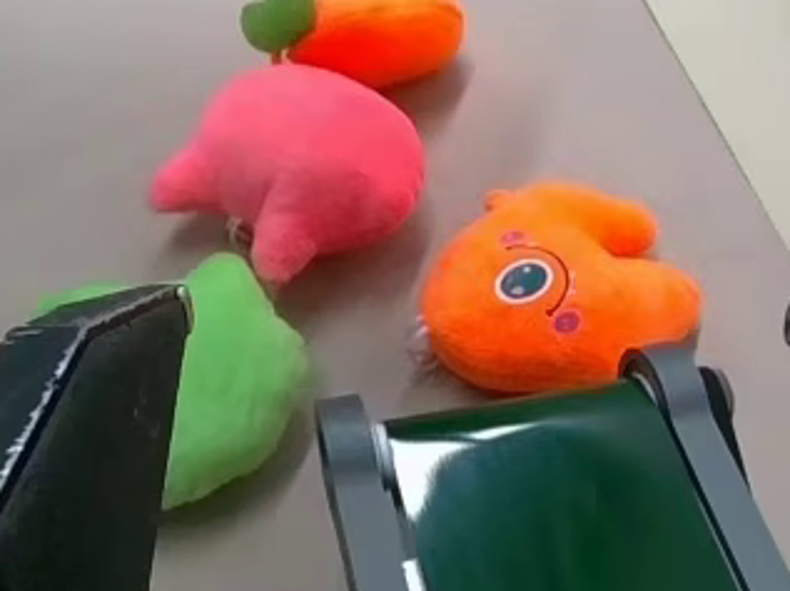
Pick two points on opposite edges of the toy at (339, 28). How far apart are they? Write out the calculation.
Physical size ≈ 9.6 cm
Endpoints: (242, 17), (460, 42)
Size in pixels = √((460 − 242)² + (42 − 17)²) = 219 px
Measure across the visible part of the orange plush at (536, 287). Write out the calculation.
Physical size ≈ 9.5 cm
Endpoints: (422, 302), (677, 270)
Size in pixels = √((677 − 422)² + (302 − 270)²) = 257 px
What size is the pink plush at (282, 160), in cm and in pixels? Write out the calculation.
Physical size ≈ 8.5 cm
Endpoints: (207, 110), (389, 233)
Size in pixels = √((389 − 207)² + (233 − 110)²) = 220 px
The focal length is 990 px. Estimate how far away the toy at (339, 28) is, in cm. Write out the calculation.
Depth = focal length × physical size / size in pixels = 990 × 9.6 / 219 = 43.4 cm
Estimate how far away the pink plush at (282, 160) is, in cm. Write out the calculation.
Depth = focal length × physical size / size in pixels = 990 × 8.5 / 220 = 38.2 cm
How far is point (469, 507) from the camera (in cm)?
25.8
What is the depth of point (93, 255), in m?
0.381
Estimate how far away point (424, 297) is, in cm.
34.4
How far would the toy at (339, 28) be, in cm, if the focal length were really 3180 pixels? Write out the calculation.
Depth = focal length × physical size / size in pixels = 3180 × 9.6 / 219 = 139.4 cm
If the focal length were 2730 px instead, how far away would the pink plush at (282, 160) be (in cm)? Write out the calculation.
Depth = focal length × physical size / size in pixels = 2730 × 8.5 / 220 = 105.5 cm
